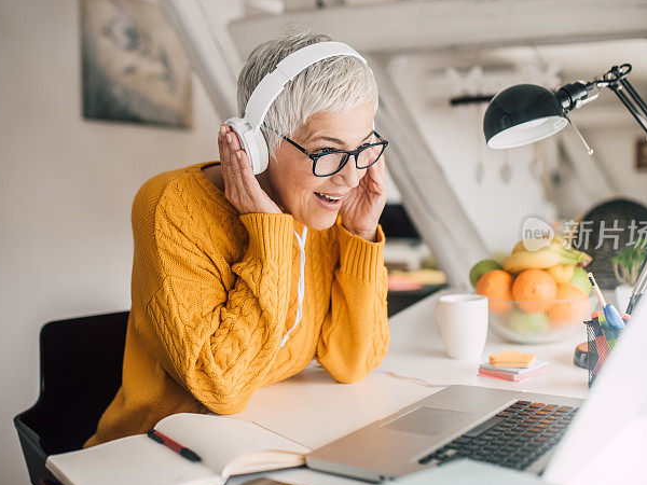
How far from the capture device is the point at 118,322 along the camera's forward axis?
174 centimetres

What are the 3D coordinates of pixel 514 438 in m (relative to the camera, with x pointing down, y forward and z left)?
(0.28, 0.95, -0.28)

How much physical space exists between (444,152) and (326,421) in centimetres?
580

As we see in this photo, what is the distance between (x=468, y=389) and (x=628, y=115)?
31.5ft

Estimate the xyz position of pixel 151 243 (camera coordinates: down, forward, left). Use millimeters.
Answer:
(1, 1204, 314)

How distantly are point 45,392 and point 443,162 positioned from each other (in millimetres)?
5415

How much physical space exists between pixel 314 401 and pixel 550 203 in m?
10.4

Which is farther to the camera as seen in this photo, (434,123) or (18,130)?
(434,123)

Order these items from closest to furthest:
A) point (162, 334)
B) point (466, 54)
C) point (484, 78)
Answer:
point (162, 334), point (484, 78), point (466, 54)

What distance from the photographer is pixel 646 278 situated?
4.67 ft

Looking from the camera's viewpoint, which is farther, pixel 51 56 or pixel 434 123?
pixel 434 123

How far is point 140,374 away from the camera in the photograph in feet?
4.32

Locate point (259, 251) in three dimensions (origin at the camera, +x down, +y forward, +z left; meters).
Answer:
(0.02, 1.23, 0.12)

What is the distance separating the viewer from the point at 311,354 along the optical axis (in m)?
1.40

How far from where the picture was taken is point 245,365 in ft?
3.83

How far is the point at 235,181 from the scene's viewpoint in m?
1.24

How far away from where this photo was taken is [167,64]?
3.21 m

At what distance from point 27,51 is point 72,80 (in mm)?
220

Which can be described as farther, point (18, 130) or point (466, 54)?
point (466, 54)

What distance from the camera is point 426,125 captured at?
248 inches

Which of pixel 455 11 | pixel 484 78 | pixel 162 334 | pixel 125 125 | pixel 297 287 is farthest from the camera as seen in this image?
pixel 484 78

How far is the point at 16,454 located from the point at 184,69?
75.7 inches

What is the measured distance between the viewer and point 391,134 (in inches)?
98.7
